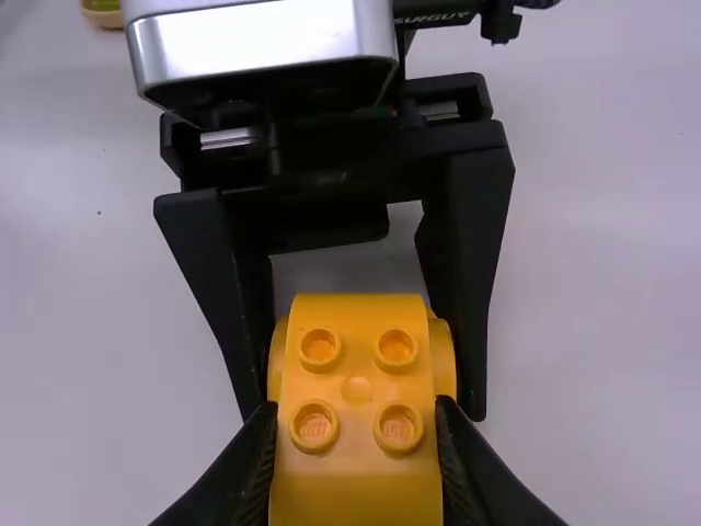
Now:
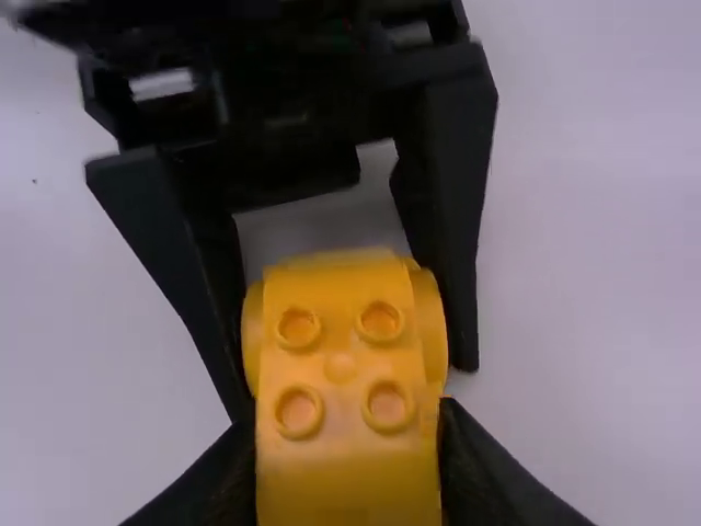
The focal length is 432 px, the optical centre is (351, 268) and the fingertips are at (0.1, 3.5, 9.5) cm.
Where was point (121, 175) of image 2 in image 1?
[183, 210]
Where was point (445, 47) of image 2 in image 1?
[470, 124]
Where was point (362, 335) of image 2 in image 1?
[378, 360]
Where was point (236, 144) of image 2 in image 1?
[282, 192]
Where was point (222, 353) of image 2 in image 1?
[249, 373]
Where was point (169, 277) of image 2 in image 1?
[211, 301]
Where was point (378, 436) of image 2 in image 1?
[388, 457]
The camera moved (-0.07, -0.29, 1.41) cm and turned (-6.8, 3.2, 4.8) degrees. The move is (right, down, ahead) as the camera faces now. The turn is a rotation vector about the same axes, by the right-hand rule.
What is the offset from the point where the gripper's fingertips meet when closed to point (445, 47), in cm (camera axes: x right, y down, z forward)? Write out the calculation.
Match in image 1: (470, 124)
Lens distortion: small, but the point shifts too little to triangulate reliably
Depth by eye ≈ 10.5 cm
Right of the camera = (x - centre x) × depth / focal length = (445 - 351) × 10.5 / 432 = 2.3 cm
Down from the camera = (y - centre y) × depth / focal length = (47 - 268) × 10.5 / 432 = -5.4 cm
Offset = (right, down, depth) - fingertips = (2.3, -5.4, 10.5) - (0.1, 3.5, 9.5) = (2.2, -8.9, 1.0) cm
Between the fingers? no
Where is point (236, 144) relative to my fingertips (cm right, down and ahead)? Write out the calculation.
Match in image 1: (282, 192)
Lens distortion: small
With the camera's turn undone = (282, 192) rotated by (6.8, -3.2, -4.8) degrees = (246, 144)
Parallax in x = 246 - 236 = 10 px
Pixels from centre = 246 - 351 = -105 px
Depth = (focal length × move right - pixels from centre × move ahead) / parallax = (432 × (-0.07) - (-105) × 1.41) / 10 = (-30.24 - (-148.05)) / 10 = 117.81 / 10 = 11.8 cm
Right of the camera = (x - centre x) × depth / focal length = (236 - 351) × 11.8 / 432 = -3.1 cm
Down from the camera = (y - centre y) × depth / focal length = (144 - 268) × 11.8 / 432 = -3.4 cm
Offset = (right, down, depth) - fingertips = (-3.1, -3.4, 11.8) - (0.1, 3.5, 9.5) = (-3.2, -6.9, 2.3) cm
Between the fingers? no
